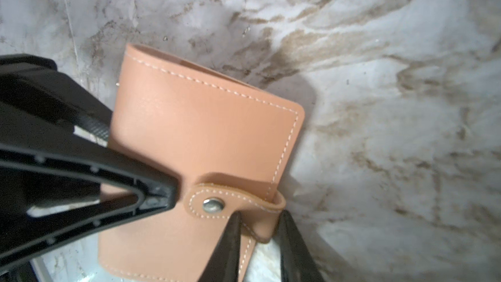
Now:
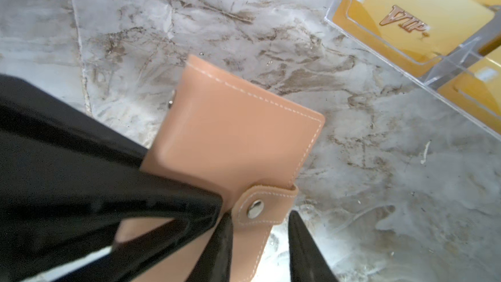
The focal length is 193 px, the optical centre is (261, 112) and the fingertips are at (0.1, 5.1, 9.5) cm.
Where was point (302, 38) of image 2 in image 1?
out of view
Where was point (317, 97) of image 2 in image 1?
[328, 79]
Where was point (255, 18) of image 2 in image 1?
out of view
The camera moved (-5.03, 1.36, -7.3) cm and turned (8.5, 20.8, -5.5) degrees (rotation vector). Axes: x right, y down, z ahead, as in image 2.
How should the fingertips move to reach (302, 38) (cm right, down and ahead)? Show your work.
In image 1: out of view, so can't triangulate
Depth by eye: about 17.6 cm
Right of the camera: about 3.7 cm
Down from the camera: about -6.3 cm
From the fingertips = (right, down, depth) - fingertips = (3.7, -6.3, 17.6) - (0.1, 5.1, 9.5) = (3.6, -11.4, 8.1) cm
Between the fingers? no
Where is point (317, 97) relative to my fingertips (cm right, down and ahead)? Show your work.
In image 1: (328, 79)
Lens distortion: small
Without the rotation = (328, 79) rotated by (-8.5, -20.8, 5.5) degrees = (256, 112)
Disparity in x = 256 - 317 = -61 px
Pixels from centre = 256 - 261 = -5 px
Depth = (focal length * move right - pixels from centre * move ahead) / disparity = (193 * (-5.03) - (-5) * (-7.3)) / (-61) = (-970.79 - 36.5) / (-61) = -1007.29 / (-61) = 16.5 cm
Right of the camera = (x - centre x) * depth / focal length = (317 - 261) * 16.5 / 193 = 4.8 cm
Down from the camera = (y - centre y) * depth / focal length = (97 - 112) * 16.5 / 193 = -1.3 cm
From the fingertips = (right, down, depth) - fingertips = (4.8, -1.3, 16.5) - (0.1, 5.1, 9.5) = (4.7, -6.4, 7.0) cm
Between the fingers? no
